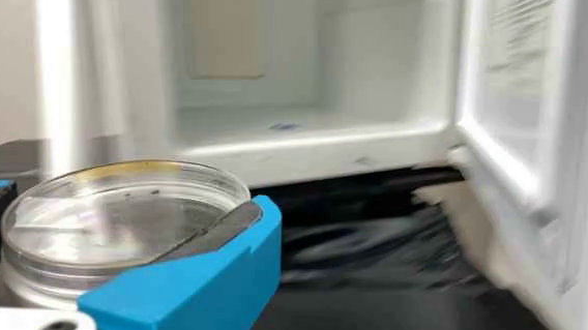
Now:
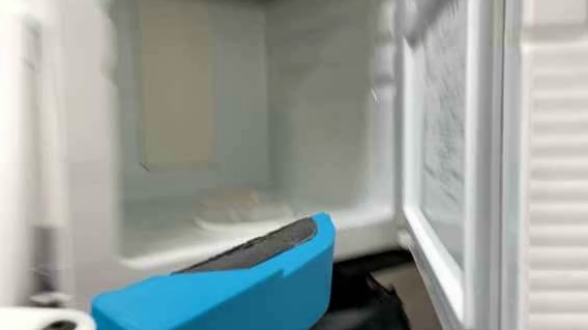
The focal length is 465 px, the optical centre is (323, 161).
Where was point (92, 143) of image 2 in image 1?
[147, 30]
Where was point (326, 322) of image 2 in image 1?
[371, 228]
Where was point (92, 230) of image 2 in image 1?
[150, 118]
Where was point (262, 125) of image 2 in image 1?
[310, 38]
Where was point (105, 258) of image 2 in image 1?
[162, 147]
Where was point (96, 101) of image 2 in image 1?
out of view
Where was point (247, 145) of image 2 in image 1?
[295, 58]
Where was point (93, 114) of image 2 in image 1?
out of view
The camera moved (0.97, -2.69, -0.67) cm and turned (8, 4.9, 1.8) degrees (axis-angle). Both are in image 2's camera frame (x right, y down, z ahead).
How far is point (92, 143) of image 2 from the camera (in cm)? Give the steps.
Match in image 1: (147, 30)
Lens distortion: small
Corrected for the turn = (147, 30) rotated by (-8, -4.9, -1.8) degrees = (103, 101)
Parallax in y = 101 − 143 = -42 px
Pixels from centre = 101 − 161 = -60 px
Depth = (focal length × move down − pixels from centre × move ahead) / parallax = (465 × (-2.69) − (-60) × (-0.67)) / (-42) = (-1250.85 − 40.2) / (-42) = -1291.05 / (-42) = 30.7 cm
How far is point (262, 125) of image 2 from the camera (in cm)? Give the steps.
Match in image 1: (310, 38)
Lens distortion: small
Corrected for the turn = (310, 38) rotated by (-8, -4.9, -1.8) degrees = (268, 106)
Parallax in y = 106 − 125 = -19 px
Pixels from centre = 106 − 161 = -55 px
Depth = (focal length × move down − pixels from centre × move ahead) / parallax = (465 × (-2.69) − (-55) × (-0.67)) / (-19) = (-1250.85 − 36.85) / (-19) = -1287.7 / (-19) = 67.8 cm
